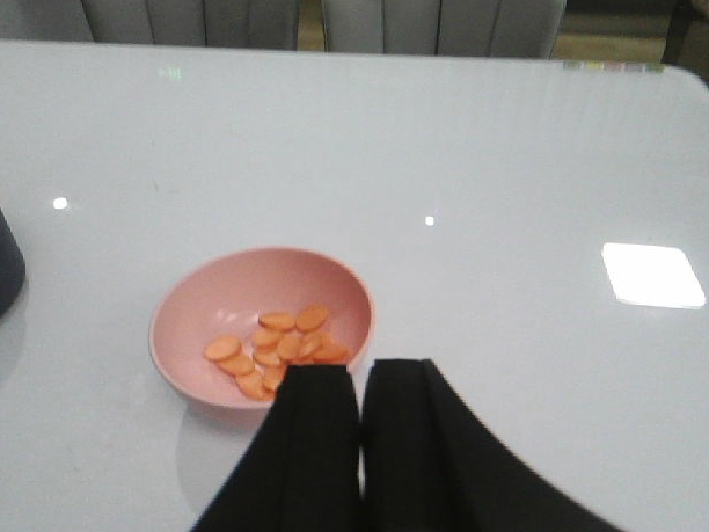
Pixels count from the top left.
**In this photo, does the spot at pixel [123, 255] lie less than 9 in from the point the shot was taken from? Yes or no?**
No

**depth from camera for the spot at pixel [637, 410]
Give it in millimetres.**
~365 mm

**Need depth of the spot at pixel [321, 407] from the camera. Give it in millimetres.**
~98 mm

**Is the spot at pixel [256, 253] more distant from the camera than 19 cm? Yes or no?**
Yes

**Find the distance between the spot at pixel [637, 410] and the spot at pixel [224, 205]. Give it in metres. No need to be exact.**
~0.38 m

